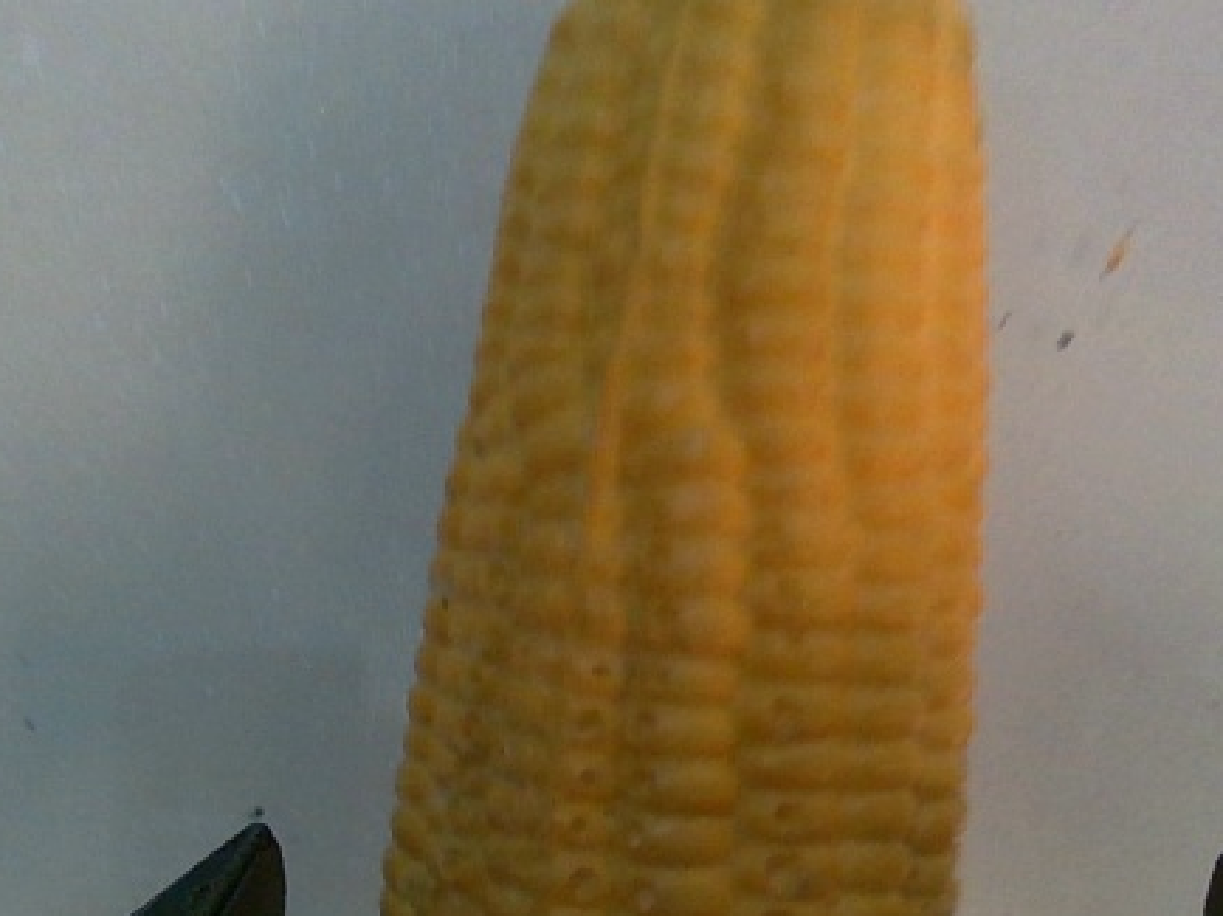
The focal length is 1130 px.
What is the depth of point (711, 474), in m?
0.08
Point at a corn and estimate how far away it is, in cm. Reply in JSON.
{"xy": [694, 641], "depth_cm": 7.6}
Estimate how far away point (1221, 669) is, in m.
0.12
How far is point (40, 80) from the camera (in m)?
0.12
